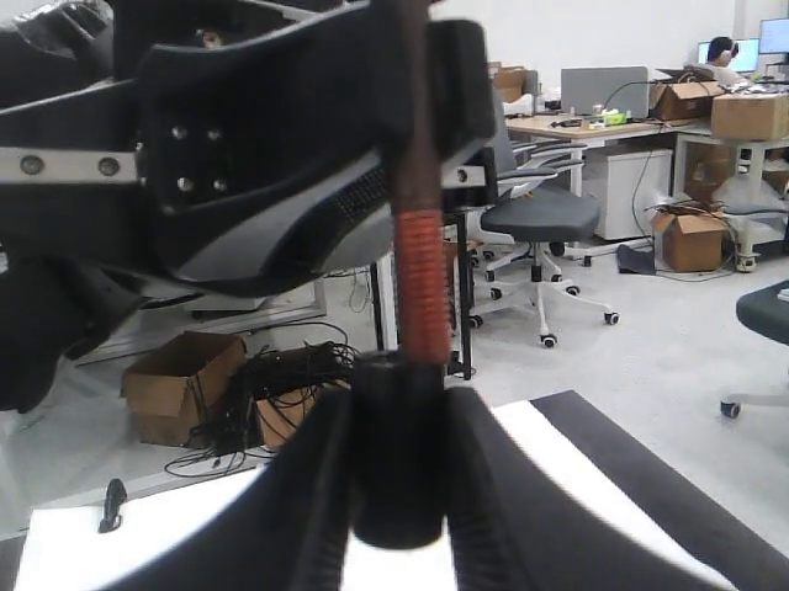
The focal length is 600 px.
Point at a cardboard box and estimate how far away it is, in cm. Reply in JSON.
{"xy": [174, 388], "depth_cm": 198.8}
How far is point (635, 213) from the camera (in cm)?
361.0
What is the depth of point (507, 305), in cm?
286.8
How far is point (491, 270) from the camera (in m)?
3.170
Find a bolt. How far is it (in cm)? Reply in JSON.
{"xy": [31, 165], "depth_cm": 13.9}
